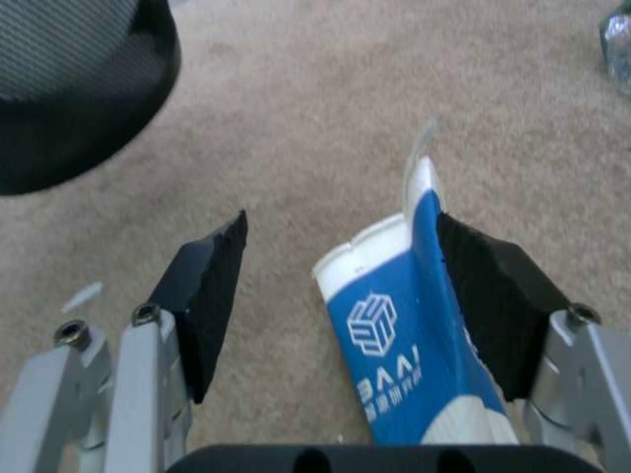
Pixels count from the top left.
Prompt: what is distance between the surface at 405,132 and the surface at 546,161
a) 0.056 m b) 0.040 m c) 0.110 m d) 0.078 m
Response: c)

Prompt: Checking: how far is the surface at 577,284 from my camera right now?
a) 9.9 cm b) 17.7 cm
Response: b)

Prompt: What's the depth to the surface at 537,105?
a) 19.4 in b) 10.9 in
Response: b)

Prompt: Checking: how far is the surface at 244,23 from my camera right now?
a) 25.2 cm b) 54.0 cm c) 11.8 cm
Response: b)

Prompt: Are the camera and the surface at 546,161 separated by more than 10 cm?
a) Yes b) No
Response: a)

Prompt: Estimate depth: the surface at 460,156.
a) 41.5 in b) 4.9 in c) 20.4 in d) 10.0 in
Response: d)

